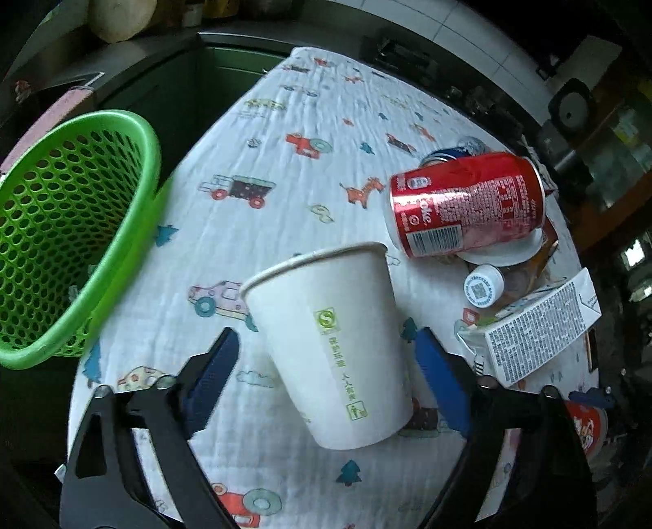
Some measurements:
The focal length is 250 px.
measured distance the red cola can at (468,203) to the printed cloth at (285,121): 7.7 inches
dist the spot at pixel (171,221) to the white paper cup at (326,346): 5.3 inches
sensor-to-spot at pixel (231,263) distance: 5.9 inches
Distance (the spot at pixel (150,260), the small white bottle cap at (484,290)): 9.1 inches
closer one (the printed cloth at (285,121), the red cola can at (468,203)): the red cola can
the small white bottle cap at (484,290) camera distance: 6.2 inches
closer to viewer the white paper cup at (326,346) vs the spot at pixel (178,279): the white paper cup at (326,346)
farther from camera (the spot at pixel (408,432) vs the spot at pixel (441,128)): the spot at pixel (441,128)
